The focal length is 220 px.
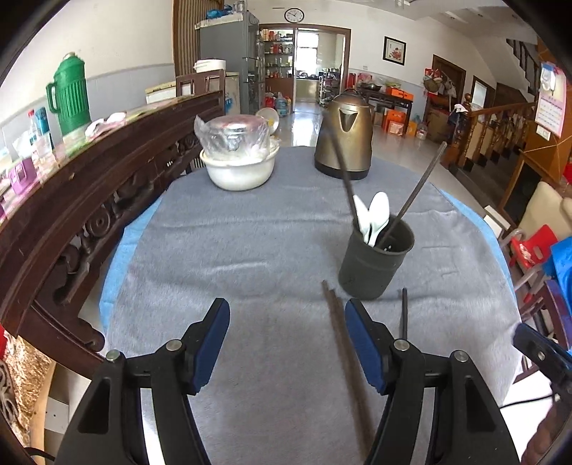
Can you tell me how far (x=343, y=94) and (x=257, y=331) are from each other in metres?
0.529

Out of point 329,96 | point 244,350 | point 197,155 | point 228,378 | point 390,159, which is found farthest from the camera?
point 329,96

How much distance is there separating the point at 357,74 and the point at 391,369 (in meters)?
4.632

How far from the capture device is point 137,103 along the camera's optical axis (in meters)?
1.212

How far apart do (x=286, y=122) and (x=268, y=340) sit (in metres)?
3.569

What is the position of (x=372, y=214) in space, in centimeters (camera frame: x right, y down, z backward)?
(10.8, -3.8, -25.6)

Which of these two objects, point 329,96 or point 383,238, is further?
point 329,96

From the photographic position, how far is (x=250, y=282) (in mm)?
299

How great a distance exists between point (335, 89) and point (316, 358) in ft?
16.020

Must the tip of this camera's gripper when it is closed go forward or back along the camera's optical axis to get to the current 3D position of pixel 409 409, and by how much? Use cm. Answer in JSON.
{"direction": "back", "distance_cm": 8.8}

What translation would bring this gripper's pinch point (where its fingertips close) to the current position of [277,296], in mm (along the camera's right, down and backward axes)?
(-9, 32, -154)

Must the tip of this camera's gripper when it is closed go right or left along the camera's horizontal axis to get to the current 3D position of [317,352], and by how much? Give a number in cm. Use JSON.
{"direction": "right", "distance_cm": 3.8}

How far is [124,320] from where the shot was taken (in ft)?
0.775

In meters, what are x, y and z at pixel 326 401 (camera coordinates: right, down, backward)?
(0.044, 0.166, -0.189)

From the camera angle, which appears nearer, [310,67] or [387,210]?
[387,210]

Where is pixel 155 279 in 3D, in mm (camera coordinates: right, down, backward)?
(-198, 52, -291)

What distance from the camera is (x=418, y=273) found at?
1.035 ft

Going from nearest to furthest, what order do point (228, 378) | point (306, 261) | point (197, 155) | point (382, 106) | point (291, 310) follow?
point (228, 378) → point (291, 310) → point (306, 261) → point (197, 155) → point (382, 106)

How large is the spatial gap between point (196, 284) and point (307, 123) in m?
3.523

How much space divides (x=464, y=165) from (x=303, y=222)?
3102mm

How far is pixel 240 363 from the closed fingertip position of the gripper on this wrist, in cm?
14.1

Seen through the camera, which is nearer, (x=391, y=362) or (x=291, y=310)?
(x=391, y=362)

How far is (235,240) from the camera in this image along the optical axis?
35.7 centimetres

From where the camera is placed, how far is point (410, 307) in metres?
0.268

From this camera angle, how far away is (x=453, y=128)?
2.302m

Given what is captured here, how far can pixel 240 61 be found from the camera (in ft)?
6.113

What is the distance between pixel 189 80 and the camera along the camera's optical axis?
3.570ft
